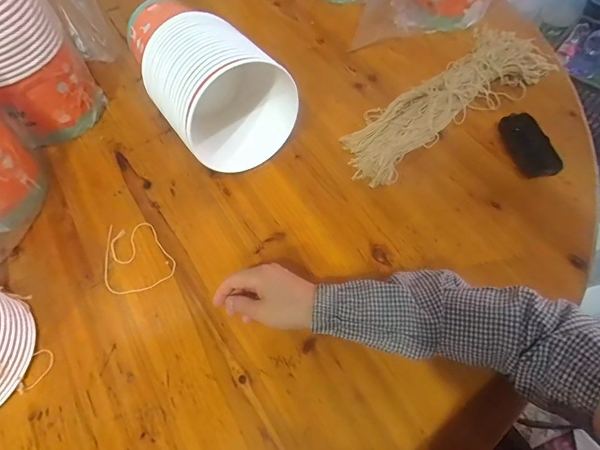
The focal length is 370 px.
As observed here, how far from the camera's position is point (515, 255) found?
46.5cm

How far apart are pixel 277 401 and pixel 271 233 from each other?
8.41 inches

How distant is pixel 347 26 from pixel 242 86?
0.24 meters

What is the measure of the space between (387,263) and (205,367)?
0.26 meters

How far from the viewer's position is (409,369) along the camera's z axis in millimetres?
413

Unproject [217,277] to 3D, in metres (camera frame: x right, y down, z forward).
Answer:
(-0.108, 0.070, 0.490)

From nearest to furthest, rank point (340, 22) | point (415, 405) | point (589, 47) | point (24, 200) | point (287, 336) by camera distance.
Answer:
point (415, 405)
point (287, 336)
point (24, 200)
point (340, 22)
point (589, 47)

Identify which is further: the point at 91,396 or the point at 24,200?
the point at 24,200

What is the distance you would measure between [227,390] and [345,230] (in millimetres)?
248

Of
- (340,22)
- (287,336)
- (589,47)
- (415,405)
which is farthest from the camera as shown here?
(589,47)

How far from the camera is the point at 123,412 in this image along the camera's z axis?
42.4 cm

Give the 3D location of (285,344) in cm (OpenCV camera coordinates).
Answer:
(-1.6, 14.4, 44.3)

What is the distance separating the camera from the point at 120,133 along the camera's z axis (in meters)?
0.63

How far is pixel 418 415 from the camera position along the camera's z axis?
1.289 feet

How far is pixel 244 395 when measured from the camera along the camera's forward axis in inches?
16.52

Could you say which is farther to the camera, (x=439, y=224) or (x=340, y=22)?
(x=340, y=22)

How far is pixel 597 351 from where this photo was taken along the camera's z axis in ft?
0.93

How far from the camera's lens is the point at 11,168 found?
0.52 m

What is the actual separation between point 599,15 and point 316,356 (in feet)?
5.34

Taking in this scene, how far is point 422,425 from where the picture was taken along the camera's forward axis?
0.39 m

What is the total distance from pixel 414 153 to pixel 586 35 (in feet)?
3.83

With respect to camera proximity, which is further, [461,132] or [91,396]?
[461,132]

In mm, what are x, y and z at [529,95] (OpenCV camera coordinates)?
(374, -210, 584)
